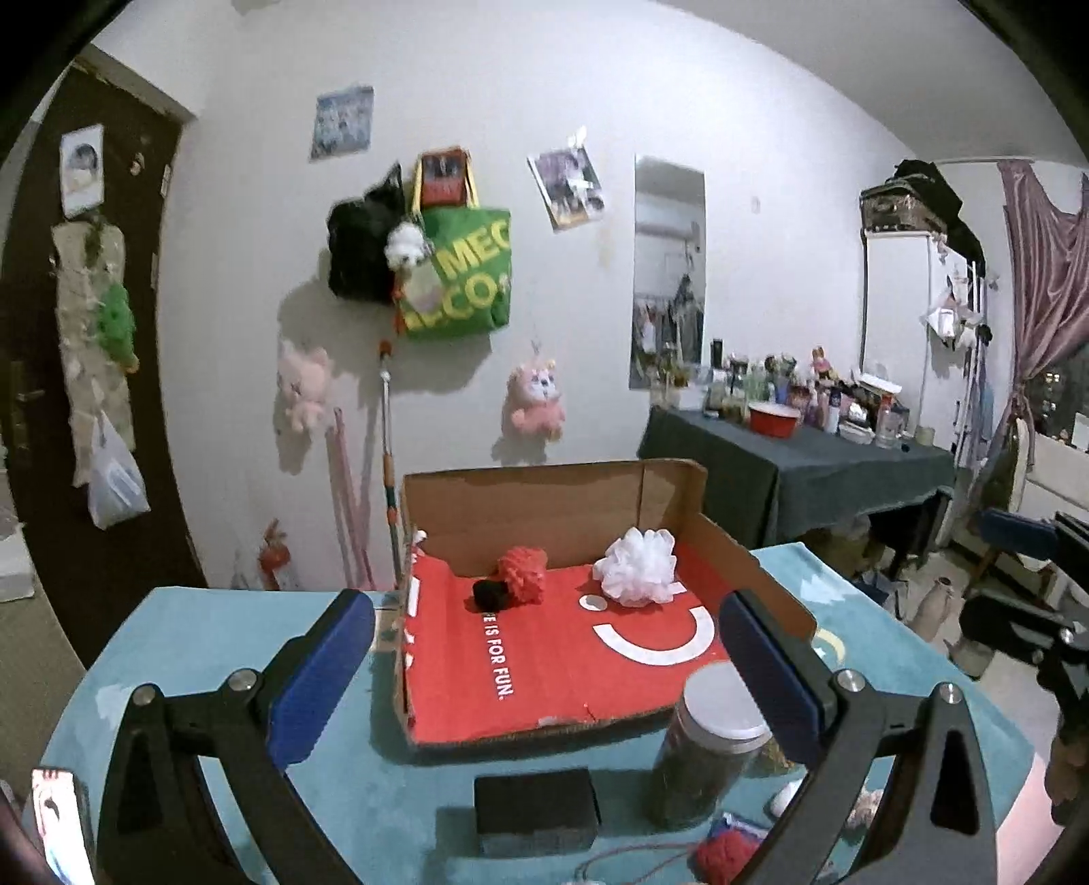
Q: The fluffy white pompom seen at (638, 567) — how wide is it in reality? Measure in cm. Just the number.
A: 9.6
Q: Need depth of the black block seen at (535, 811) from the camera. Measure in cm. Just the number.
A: 17.1
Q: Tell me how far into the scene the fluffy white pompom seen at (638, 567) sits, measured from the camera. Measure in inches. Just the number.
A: 17.1
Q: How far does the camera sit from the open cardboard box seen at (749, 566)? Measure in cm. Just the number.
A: 40.4
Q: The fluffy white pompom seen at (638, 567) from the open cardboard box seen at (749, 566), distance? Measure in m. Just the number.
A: 0.123
